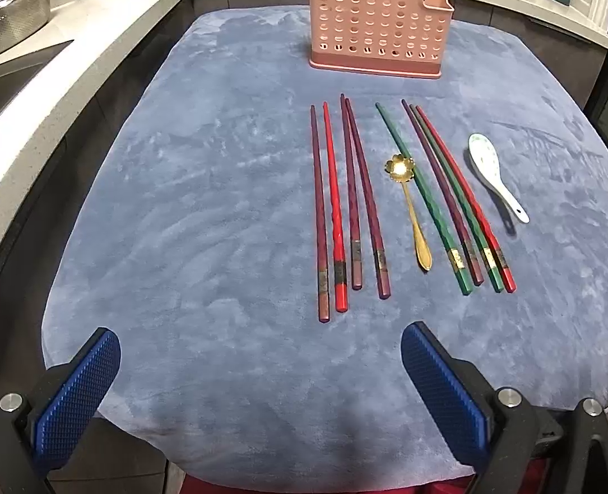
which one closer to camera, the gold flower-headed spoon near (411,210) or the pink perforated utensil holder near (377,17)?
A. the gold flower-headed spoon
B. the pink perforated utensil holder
A
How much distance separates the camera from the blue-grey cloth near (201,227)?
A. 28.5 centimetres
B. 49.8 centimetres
A
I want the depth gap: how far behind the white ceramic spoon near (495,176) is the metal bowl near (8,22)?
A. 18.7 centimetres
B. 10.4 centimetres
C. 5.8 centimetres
B
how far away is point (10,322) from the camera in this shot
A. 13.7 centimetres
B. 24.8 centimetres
B
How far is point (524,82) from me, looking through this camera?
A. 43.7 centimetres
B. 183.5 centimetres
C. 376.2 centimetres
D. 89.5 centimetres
A
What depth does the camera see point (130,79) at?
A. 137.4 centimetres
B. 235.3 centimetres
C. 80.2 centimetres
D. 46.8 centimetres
D
